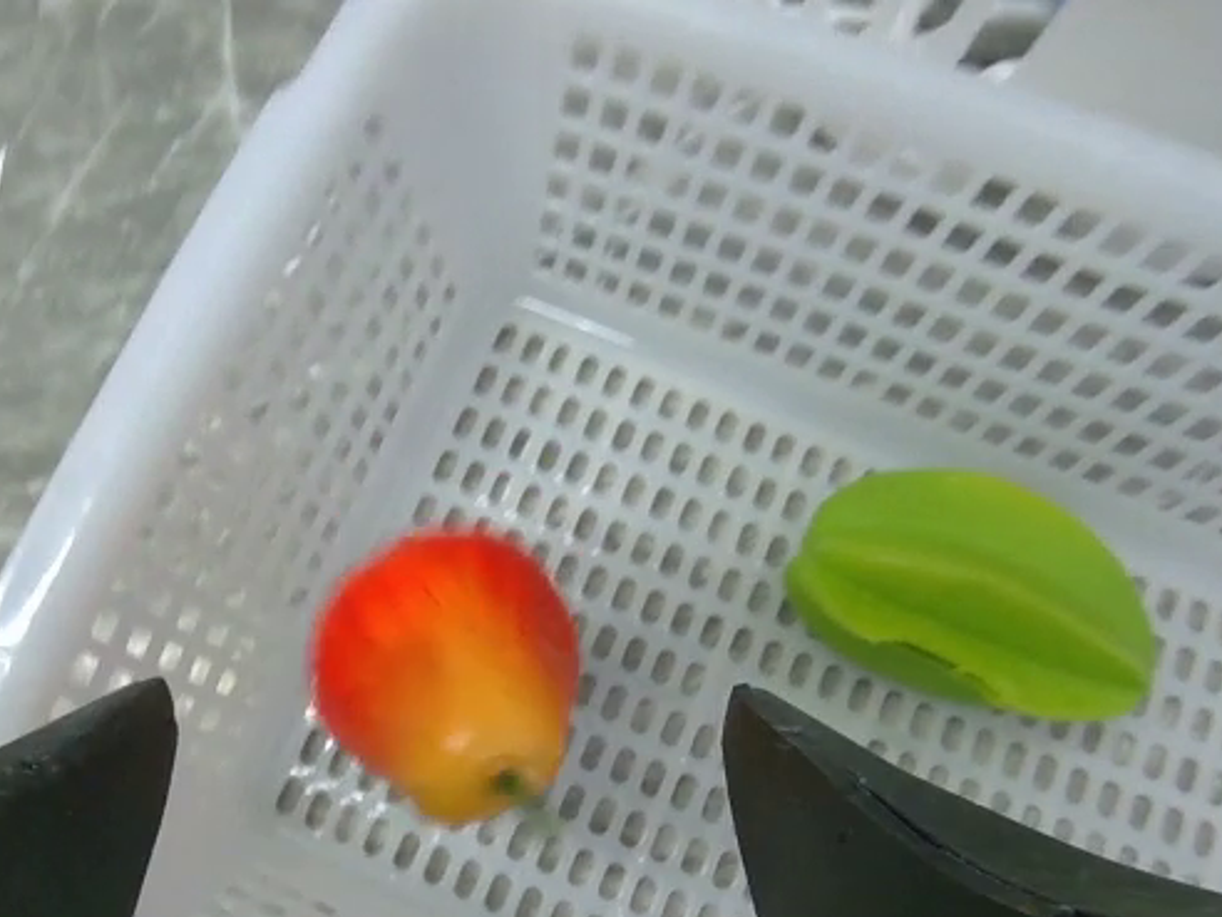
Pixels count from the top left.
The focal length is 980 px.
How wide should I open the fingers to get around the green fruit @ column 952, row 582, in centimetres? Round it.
approx. 6 centimetres
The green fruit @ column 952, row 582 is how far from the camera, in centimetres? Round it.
approx. 24 centimetres
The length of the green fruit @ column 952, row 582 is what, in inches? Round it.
approx. 4 inches
